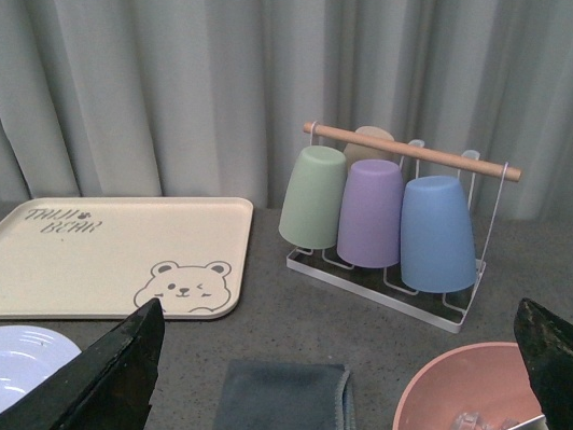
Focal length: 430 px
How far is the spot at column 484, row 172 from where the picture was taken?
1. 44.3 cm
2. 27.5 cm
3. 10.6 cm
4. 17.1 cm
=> 1
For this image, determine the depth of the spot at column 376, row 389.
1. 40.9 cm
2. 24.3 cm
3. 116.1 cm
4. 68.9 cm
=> 1
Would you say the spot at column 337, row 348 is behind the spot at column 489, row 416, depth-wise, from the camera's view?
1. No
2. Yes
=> 2
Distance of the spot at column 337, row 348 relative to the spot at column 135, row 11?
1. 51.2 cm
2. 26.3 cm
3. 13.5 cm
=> 1
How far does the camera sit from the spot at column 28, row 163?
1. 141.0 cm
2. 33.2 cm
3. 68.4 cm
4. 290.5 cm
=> 3
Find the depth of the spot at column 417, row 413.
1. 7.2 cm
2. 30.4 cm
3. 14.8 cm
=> 2
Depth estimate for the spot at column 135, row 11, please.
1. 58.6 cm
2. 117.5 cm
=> 1
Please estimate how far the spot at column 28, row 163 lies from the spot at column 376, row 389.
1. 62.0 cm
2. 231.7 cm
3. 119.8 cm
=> 1
